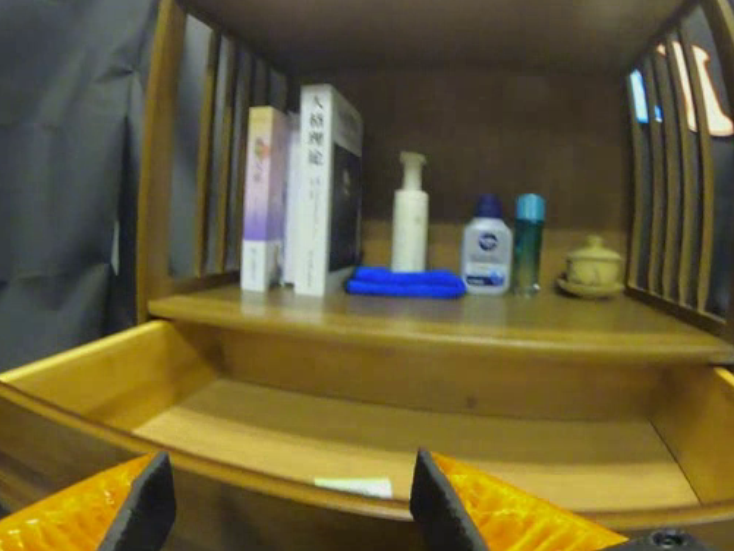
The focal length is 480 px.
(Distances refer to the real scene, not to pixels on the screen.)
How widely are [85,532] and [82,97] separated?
107.8cm

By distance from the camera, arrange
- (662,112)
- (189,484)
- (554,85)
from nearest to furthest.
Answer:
(189,484)
(662,112)
(554,85)

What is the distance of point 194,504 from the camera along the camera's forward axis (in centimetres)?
17.9

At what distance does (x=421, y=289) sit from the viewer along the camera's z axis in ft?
1.78

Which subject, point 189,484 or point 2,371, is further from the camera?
point 2,371

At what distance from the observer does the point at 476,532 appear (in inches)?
3.78

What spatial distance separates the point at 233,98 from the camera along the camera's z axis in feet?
1.80

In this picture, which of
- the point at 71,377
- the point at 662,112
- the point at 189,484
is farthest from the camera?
the point at 662,112

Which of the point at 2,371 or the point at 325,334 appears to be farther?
the point at 2,371

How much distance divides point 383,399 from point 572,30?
1.760 feet

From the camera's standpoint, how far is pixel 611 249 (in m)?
0.63

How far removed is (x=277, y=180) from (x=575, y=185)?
0.42 m

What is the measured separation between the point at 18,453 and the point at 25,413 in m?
0.05

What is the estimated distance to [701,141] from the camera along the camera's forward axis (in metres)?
0.38

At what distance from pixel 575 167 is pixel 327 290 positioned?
1.349 ft

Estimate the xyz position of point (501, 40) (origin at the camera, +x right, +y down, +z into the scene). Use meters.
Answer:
(0.182, -0.339, 0.527)

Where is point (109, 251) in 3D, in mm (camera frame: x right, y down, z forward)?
(-530, -57, 890)

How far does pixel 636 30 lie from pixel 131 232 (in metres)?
0.99

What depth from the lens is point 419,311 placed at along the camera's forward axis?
457 millimetres

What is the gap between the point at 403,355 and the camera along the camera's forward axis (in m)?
0.47

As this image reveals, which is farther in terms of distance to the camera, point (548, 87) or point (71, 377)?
point (548, 87)

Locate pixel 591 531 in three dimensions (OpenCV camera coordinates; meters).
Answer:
(0.057, 0.070, 0.091)

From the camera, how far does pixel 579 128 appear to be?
2.061 feet
